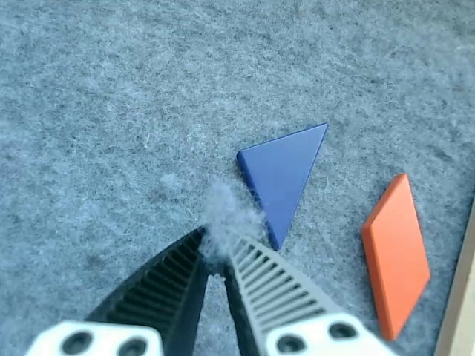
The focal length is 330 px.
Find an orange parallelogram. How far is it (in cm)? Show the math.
Pixel: (395, 253)
Opposite edges: (366, 263), (425, 251)
Apparent size = sqrt((425 - 366)^2 + (263 - 251)^2) = 60 px
Real size: about 2.7 cm
Distance = focal length * real size / apparent size = 330 * 2.7 / 60 = 14.9 cm
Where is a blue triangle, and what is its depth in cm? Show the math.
Pixel: (282, 170)
Opposite edges: (237, 162), (303, 187)
Apparent size = sqrt((303 - 237)^2 + (187 - 162)^2) = 71 px
Real size: about 3.1 cm
Distance = focal length * real size / apparent size = 330 * 3.1 / 71 = 14.4 cm
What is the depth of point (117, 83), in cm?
15.4
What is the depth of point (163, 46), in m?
0.16
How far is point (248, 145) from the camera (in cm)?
15.5
